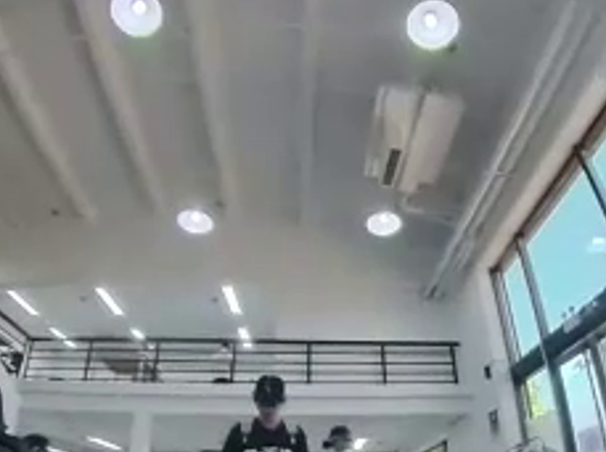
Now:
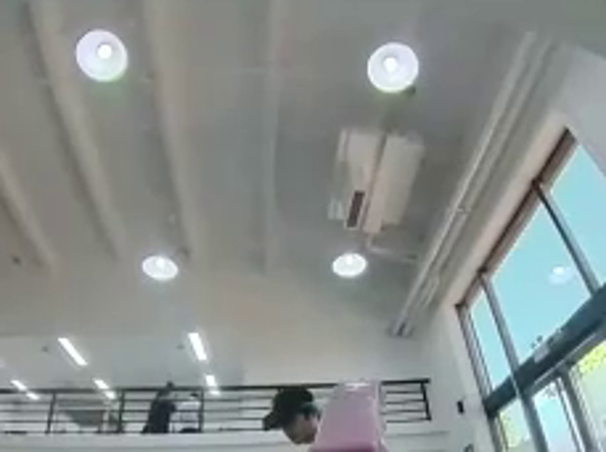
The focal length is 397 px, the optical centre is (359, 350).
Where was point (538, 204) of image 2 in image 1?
[579, 172]
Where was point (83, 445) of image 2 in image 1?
[119, 392]
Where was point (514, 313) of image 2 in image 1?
[547, 281]
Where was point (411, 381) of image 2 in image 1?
[440, 343]
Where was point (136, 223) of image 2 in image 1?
[172, 177]
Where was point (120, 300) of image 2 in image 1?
[156, 252]
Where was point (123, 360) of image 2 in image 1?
[158, 311]
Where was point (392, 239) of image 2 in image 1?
[428, 198]
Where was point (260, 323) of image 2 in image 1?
[293, 279]
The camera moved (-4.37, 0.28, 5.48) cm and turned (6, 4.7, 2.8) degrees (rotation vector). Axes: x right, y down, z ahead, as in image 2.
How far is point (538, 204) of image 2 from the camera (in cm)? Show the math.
Same point in image 1: (579, 172)
Lens distortion: too large to triangulate
Depth by eye ≈ 438.6 cm
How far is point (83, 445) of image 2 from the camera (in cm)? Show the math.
Same point in image 1: (119, 392)
Lens distortion: too large to triangulate
Depth by eye ≈ 508.8 cm
